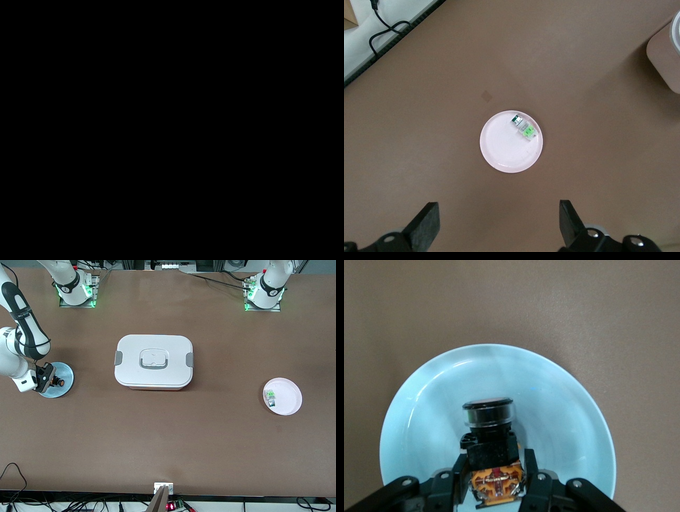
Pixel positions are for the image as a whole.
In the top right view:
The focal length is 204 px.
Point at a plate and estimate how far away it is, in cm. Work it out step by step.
Pixel: (507, 149)
Edges: (479, 141), (542, 141)
Size in the image = 542 - 479 = 63 px
True size ~ 18.5 cm
Depth = focal length * true size / size in the image = 204 * 18.5 / 63 = 59.9 cm
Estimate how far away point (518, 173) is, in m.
0.619
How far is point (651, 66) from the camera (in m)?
0.591
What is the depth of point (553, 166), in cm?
61.7
